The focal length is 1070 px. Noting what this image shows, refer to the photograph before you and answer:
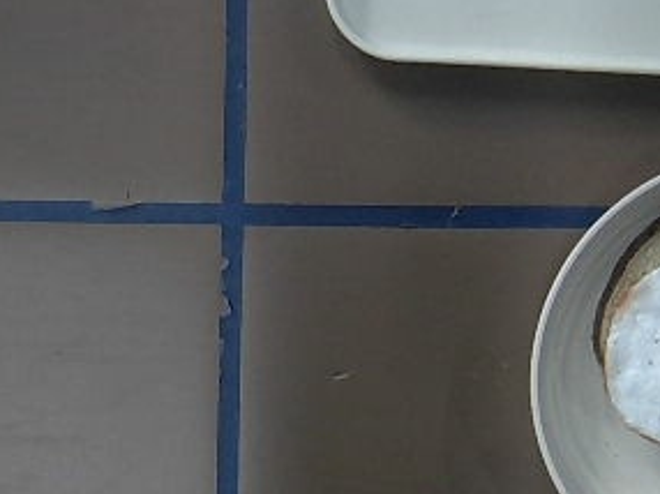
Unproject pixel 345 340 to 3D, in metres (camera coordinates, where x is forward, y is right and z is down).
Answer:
(0.492, 0.007, 0.043)

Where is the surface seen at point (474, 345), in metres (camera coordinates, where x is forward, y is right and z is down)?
(0.496, 0.066, 0.045)

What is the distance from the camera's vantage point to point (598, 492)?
48.7cm

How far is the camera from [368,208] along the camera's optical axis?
493 mm

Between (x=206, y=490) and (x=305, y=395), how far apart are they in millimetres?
64

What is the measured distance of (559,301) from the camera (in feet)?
1.562

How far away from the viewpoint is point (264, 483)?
48.9 centimetres

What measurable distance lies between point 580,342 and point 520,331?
0.088 feet

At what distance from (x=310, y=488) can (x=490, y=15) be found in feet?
0.752

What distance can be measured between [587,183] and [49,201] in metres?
0.244

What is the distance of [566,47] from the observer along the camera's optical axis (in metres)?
0.499

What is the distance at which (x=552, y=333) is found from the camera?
477 millimetres

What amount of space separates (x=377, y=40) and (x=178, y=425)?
197mm

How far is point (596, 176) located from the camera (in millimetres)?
501

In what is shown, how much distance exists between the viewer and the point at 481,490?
0.496 m

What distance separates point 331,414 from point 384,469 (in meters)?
0.036

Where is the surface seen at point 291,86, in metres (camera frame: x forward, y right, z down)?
(0.491, -0.018, -0.072)

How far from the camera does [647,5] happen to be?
502 millimetres
